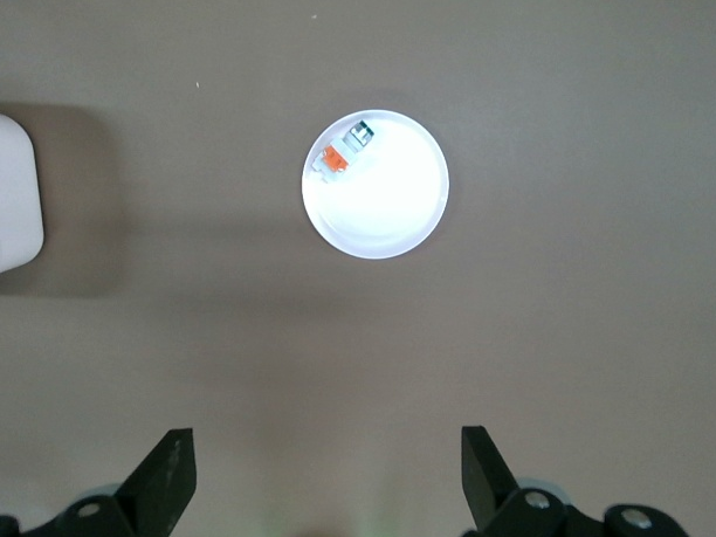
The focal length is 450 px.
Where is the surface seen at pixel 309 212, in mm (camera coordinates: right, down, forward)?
(-62, -72, 580)

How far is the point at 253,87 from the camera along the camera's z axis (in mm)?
567

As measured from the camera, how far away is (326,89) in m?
0.56

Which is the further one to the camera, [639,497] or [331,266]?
[639,497]

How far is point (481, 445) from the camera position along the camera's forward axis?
13.2 cm

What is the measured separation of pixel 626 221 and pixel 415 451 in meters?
0.43

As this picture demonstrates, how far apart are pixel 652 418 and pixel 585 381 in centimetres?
11.4

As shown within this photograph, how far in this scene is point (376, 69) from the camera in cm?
55.7

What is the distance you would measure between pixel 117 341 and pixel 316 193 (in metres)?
0.36

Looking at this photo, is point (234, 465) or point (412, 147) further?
point (234, 465)

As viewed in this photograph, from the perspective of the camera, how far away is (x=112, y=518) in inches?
3.94

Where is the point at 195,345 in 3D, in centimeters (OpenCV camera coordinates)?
(-23.0, 11.0, 64.2)

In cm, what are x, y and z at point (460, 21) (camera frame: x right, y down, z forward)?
(12.3, -29.7, 54.2)

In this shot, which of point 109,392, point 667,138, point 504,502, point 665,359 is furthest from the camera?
point 109,392

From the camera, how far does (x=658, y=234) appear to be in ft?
1.92

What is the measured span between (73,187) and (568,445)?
77.9cm

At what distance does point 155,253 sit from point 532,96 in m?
0.53

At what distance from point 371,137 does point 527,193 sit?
0.696ft

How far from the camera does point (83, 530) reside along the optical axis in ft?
0.32

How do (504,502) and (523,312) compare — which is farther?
(523,312)

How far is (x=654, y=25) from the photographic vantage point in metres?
0.53

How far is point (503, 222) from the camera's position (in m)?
0.59

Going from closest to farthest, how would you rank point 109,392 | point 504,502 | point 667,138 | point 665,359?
point 504,502 → point 667,138 → point 665,359 → point 109,392
